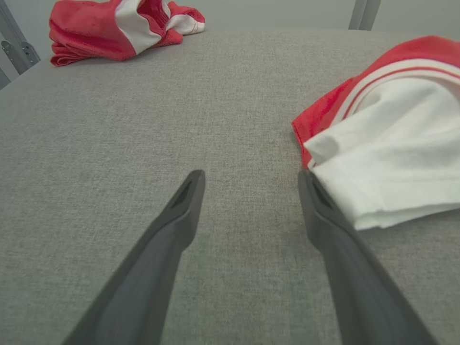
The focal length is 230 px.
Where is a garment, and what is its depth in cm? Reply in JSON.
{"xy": [111, 29], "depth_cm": 23.2}
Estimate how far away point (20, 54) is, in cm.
63.2
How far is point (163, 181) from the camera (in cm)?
15.3
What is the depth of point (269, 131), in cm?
18.0
